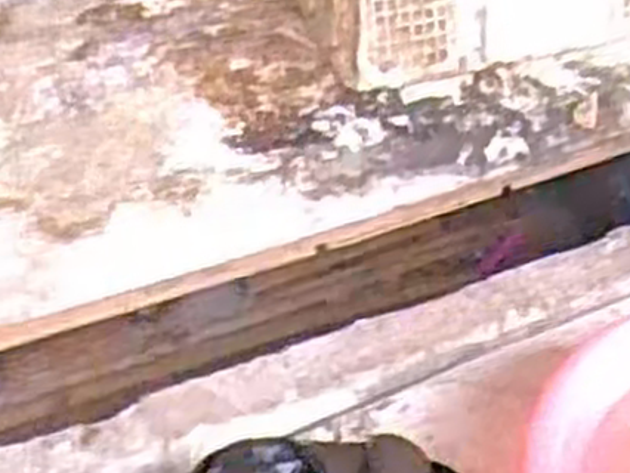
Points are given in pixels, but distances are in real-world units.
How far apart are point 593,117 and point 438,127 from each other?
16.9cm

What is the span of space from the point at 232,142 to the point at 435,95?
0.798 ft

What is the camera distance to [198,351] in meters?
1.857

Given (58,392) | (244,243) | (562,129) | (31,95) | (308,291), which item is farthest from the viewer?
(308,291)

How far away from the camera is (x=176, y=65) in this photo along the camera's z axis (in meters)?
1.440

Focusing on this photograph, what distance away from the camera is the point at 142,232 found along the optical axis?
114.7 cm

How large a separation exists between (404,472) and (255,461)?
0.106m

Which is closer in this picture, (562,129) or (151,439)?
(151,439)

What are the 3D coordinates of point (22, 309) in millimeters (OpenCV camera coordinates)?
(-262, 65, 1052)

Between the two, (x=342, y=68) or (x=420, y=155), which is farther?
(x=342, y=68)

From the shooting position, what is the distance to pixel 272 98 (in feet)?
4.424

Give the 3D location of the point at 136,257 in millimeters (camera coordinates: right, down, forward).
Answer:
(-169, 20, 1110)

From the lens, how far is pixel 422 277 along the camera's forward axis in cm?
201.8

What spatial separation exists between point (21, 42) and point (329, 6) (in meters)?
0.416

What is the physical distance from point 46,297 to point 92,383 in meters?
0.726

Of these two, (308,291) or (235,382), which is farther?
(308,291)

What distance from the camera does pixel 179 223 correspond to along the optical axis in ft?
3.797

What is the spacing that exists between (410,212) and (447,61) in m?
0.302

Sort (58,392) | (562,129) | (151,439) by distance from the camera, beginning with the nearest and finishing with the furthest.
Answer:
(151,439)
(562,129)
(58,392)

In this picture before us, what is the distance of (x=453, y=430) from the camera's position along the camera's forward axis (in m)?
0.949

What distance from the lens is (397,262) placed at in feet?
6.536

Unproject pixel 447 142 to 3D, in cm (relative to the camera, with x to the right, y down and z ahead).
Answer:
(14.2, -10.1, 124.2)

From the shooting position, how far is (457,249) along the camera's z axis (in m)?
2.026
